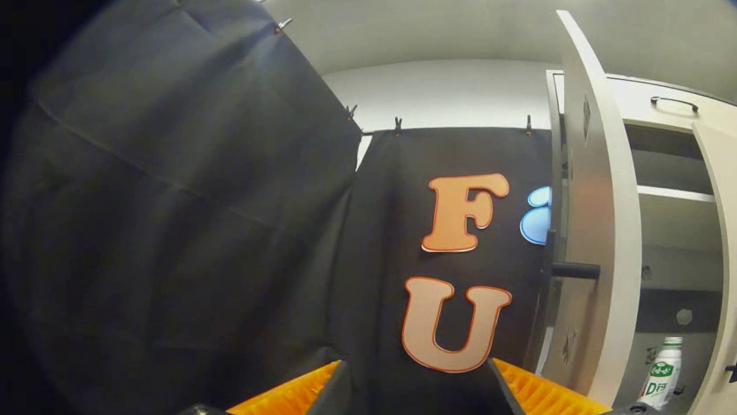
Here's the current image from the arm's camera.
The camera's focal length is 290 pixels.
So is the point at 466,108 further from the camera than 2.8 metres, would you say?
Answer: no
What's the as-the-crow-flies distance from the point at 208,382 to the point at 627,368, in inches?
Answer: 35.8 inches
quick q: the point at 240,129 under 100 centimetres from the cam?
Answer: yes
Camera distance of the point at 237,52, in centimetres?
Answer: 51.8 centimetres
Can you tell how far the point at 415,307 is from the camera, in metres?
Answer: 0.806 metres
